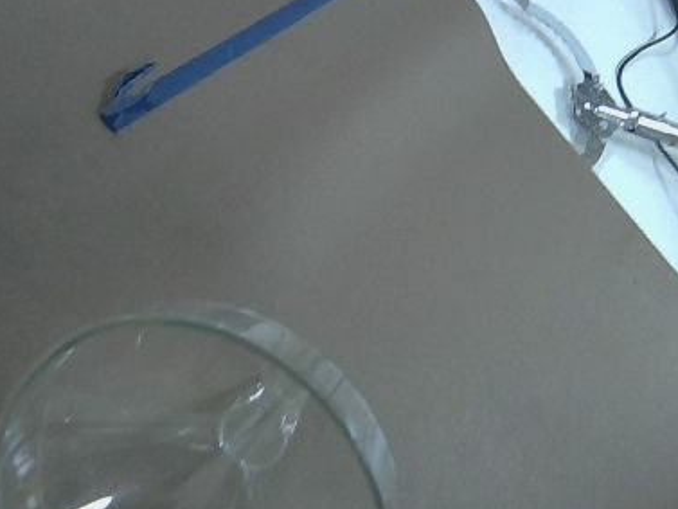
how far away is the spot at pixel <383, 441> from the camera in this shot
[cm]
About 32cm

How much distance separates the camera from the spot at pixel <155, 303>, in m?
About 0.29m

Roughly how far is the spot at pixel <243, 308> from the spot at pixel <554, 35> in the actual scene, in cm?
About 47cm

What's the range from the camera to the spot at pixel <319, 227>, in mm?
About 348mm

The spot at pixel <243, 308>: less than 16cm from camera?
No

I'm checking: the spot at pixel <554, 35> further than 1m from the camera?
No

